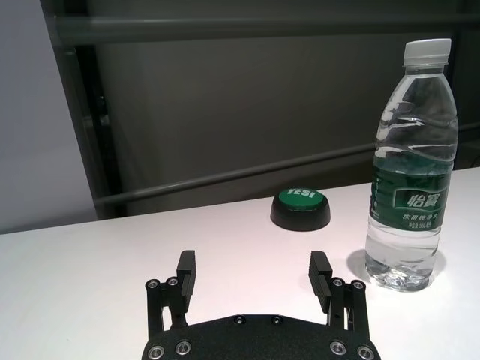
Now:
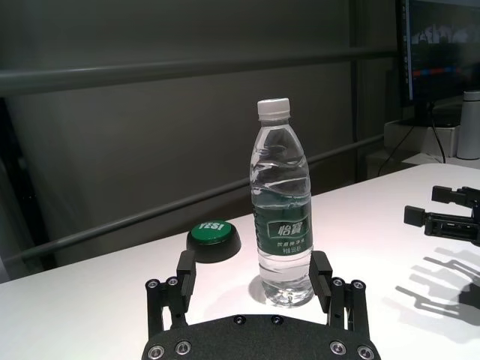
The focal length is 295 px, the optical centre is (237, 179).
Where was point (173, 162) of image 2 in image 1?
[245, 129]
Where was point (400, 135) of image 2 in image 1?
out of view
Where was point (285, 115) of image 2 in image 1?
[441, 60]
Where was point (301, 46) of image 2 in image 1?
[398, 12]
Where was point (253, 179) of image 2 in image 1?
[381, 138]
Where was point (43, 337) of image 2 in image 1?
[135, 277]
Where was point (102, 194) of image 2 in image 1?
[174, 153]
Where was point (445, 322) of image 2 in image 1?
out of view
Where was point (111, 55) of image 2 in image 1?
[197, 10]
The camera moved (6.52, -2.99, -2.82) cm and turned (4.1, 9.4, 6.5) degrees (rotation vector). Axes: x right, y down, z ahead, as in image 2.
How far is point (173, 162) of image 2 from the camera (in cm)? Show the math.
Same point in image 1: (245, 129)
Lens distortion: small
Without the rotation = (245, 129) rotated by (-4.1, -9.4, -6.5) degrees = (192, 152)
Parallax in x = 192 - 173 = 19 px
Pixels from centre = 192 - 237 = -45 px
Depth = (focal length * move right - pixels from centre * move ahead) / parallax = (295 * 6.52 - (-45) * (-2.82)) / 19 = (1923.4 - 126.9) / 19 = 1796.5 / 19 = 94.6 cm
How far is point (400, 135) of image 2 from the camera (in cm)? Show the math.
Same point in image 1: out of view, so can't triangulate
Estimated depth ≈ 113.8 cm
